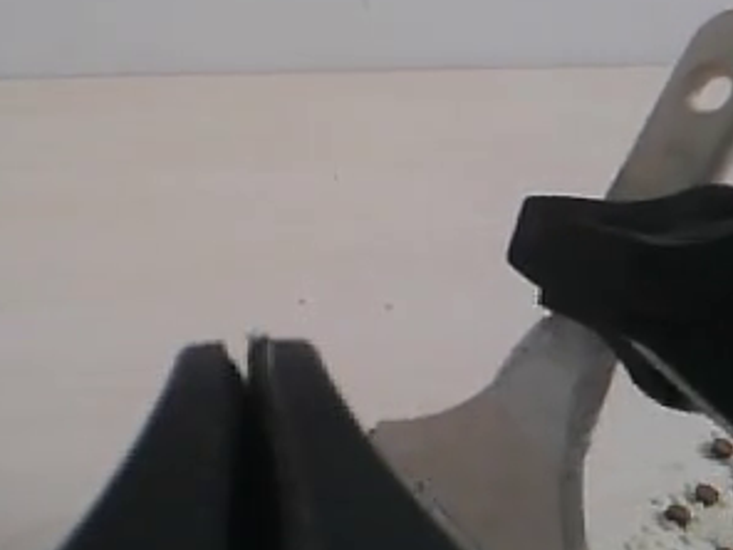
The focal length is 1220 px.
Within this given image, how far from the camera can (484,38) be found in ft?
2.422

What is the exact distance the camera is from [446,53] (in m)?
0.738

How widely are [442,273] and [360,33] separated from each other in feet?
0.695

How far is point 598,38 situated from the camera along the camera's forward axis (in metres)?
0.761

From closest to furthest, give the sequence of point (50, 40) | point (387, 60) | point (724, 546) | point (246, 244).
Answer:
point (724, 546) → point (246, 244) → point (50, 40) → point (387, 60)

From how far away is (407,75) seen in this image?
731 mm

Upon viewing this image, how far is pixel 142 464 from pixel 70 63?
24.09 inches

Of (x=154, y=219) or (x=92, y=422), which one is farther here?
(x=154, y=219)

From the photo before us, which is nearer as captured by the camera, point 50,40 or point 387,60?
point 50,40

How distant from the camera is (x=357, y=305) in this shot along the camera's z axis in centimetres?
52.9

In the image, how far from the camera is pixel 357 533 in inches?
3.33

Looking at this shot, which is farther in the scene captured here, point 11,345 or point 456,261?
point 456,261

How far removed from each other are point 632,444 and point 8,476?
22.8 cm

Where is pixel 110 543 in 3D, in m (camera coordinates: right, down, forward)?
(-0.017, 0.018, 0.083)

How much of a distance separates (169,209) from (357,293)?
0.104 meters

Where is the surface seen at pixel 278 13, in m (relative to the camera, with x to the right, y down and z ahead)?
(-0.050, -0.150, 0.690)

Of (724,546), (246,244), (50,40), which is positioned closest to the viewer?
(724,546)

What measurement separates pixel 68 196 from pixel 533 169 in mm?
243

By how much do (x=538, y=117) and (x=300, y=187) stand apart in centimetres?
16.8

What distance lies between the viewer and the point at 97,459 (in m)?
0.433

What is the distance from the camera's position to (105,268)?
52.8 centimetres

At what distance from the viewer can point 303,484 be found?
0.298ft

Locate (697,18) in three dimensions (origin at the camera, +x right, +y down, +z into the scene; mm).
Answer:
(204, -160, 773)
